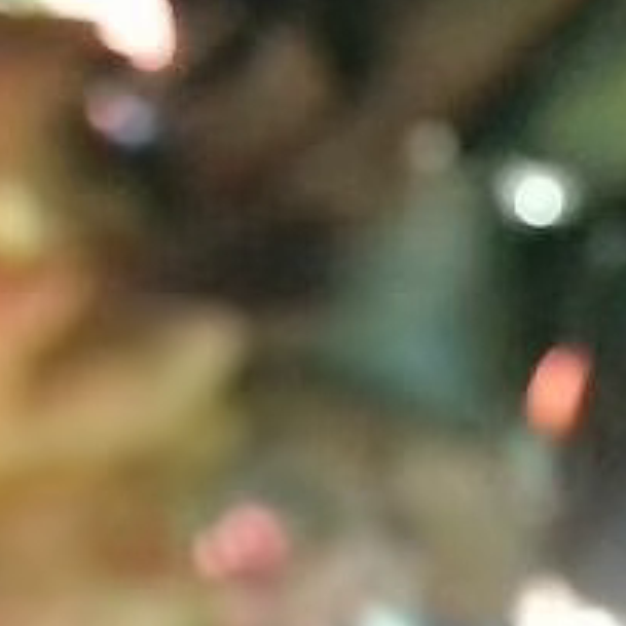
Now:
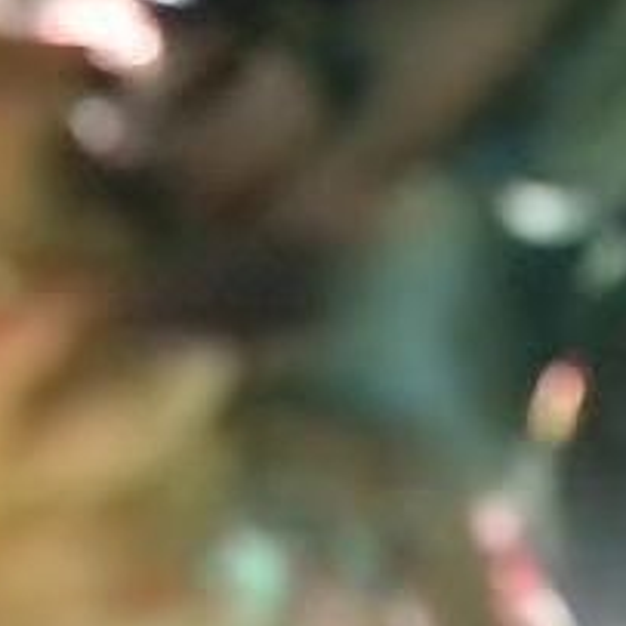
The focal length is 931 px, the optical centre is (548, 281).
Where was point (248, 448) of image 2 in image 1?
moved
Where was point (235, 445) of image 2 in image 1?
moved
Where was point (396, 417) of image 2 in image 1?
moved
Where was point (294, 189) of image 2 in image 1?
moved
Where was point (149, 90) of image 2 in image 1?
moved
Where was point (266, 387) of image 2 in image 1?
moved
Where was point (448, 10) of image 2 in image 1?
moved
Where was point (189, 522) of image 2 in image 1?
moved
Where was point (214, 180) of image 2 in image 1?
moved
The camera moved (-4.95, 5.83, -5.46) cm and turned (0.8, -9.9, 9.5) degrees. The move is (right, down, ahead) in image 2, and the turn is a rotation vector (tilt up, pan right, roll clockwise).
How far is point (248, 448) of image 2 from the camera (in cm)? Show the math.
In image 1: it moved, so can't triangulate
Depth ≈ 7.0 cm
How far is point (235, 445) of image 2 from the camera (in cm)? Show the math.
In image 1: it moved, so can't triangulate
Depth ≈ 7.0 cm
